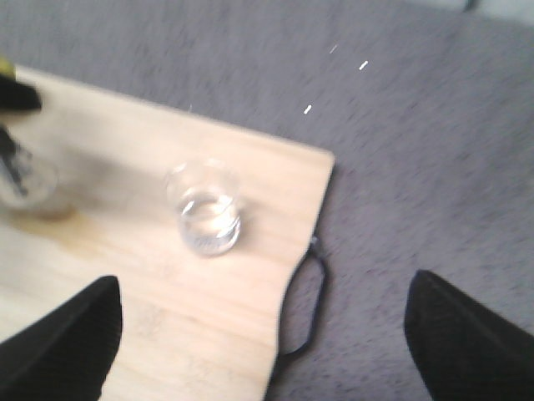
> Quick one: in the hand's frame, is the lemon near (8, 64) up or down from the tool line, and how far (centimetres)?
Up: 4.9 centimetres.
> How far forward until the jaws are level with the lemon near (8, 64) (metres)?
Approximately 0.270 metres.
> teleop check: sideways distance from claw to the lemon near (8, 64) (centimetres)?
Left: 21.9 centimetres.
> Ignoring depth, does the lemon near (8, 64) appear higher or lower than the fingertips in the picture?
Higher.
